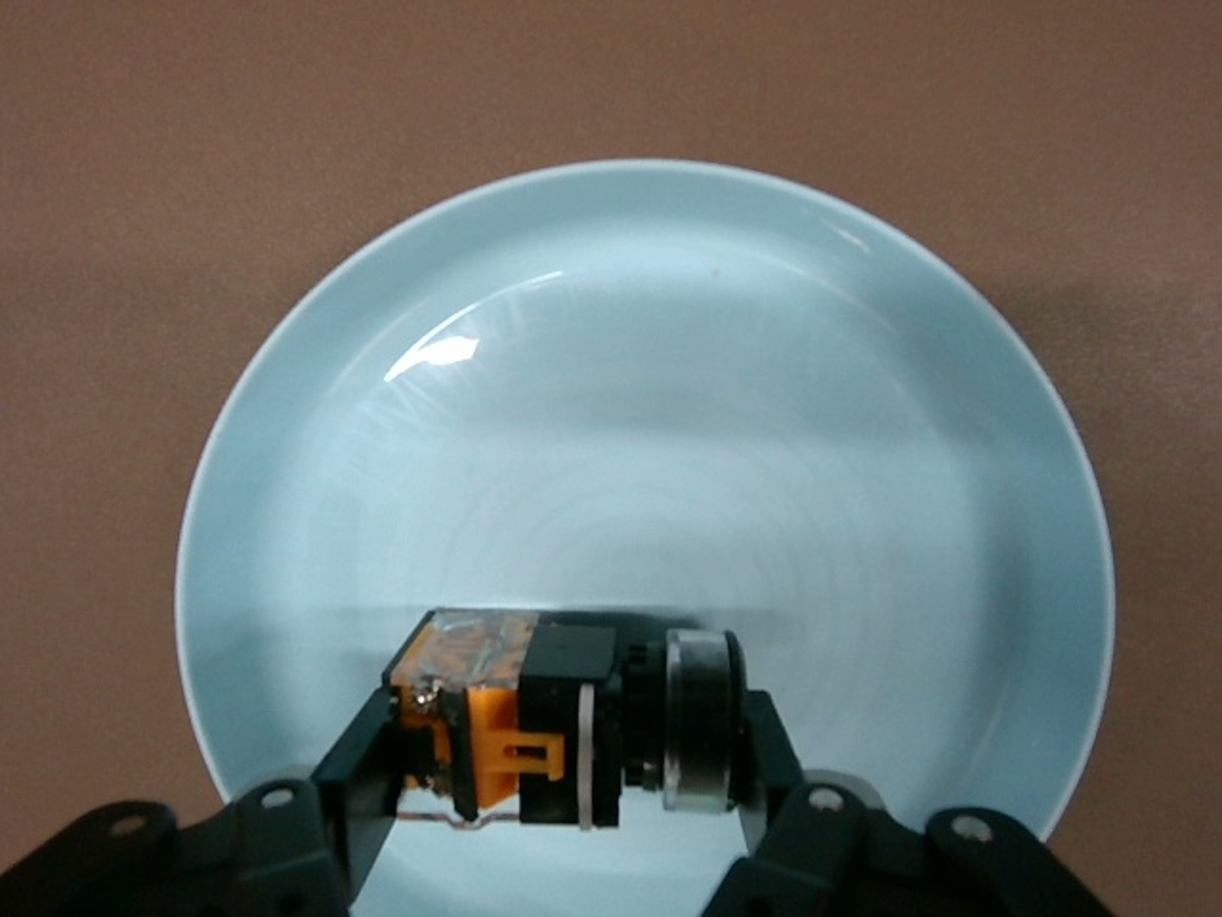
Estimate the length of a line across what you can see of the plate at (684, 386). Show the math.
Physical span ≈ 17.4 cm
Opposite edges: (198, 466), (1100, 509)
Span in pixels = √((1100 - 198)² + (509 - 466)²) = 903 px
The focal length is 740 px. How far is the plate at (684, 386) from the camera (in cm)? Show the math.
Depth = focal length · physical span / span in pixels = 740 · 17.4 / 903 = 14.3 cm
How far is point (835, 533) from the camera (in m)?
0.157
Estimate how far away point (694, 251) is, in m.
0.145
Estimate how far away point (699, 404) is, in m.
0.153
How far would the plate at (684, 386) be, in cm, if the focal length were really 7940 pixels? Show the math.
Depth = focal length · physical span / span in pixels = 7940 · 17.4 / 903 = 153.0 cm
